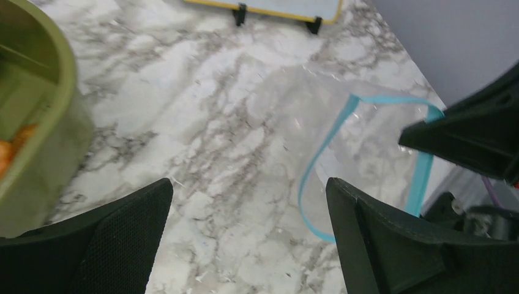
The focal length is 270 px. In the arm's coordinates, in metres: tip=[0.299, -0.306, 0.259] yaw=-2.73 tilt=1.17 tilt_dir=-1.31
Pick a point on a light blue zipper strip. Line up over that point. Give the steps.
Light blue zipper strip: at (424, 160)
Where the gripper would land: (195, 208)
Error right in the image ≈ 0.183 m
Error up in the image ≈ 0.034 m
Image right, in the arm's axes = (cos(yaw), sin(yaw)) = (cos(-2.73), sin(-2.73)) = (-0.916, -0.400)
Image up, in the arm's axes = (-sin(yaw), cos(yaw)) = (0.400, -0.916)
Move = error right × image right + error up × image up = 0.183 × (-0.916, -0.400) + 0.034 × (0.400, -0.916) = (-0.154, -0.104) m
Target = tip + move = (0.299, -0.306) + (-0.154, -0.104) = (0.145, -0.410) m
Length of the move = √((-0.154)² + (-0.104)²) = 0.186 m
Lined up before moving (within 0.02 m)? 0.186 ≥ 0.02, so no
